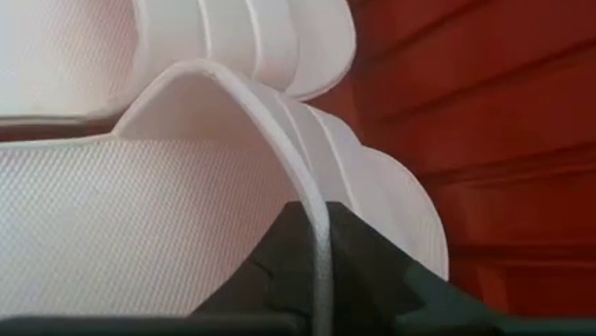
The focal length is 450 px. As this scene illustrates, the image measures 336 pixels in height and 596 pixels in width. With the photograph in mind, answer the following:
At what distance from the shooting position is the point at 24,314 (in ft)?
0.380

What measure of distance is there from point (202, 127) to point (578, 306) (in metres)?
0.147

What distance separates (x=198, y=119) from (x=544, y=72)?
0.126 m

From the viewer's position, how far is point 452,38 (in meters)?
0.198

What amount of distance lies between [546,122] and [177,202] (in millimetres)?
135

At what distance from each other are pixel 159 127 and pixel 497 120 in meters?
0.132

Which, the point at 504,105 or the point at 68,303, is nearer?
the point at 68,303

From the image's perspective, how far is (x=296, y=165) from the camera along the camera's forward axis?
100 mm

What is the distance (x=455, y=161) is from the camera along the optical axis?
205 mm

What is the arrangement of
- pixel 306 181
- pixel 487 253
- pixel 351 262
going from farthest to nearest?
pixel 487 253, pixel 306 181, pixel 351 262

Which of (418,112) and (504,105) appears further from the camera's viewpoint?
(418,112)

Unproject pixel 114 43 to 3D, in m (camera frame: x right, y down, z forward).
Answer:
(-0.065, -0.044, 0.153)

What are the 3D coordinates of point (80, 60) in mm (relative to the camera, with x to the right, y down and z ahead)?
(-75, -37, 147)

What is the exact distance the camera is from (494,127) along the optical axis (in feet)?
0.617

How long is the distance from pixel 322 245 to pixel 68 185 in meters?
0.086

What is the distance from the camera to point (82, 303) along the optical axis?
0.122m

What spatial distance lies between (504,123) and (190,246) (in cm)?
13.1

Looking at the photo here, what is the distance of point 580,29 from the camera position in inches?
6.19

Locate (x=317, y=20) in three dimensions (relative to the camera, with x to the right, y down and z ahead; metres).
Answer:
(0.009, -0.071, 0.214)

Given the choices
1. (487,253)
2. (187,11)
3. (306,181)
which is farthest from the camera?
(487,253)

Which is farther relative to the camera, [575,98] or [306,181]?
[575,98]

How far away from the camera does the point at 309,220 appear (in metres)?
0.091

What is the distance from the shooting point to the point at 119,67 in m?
0.152
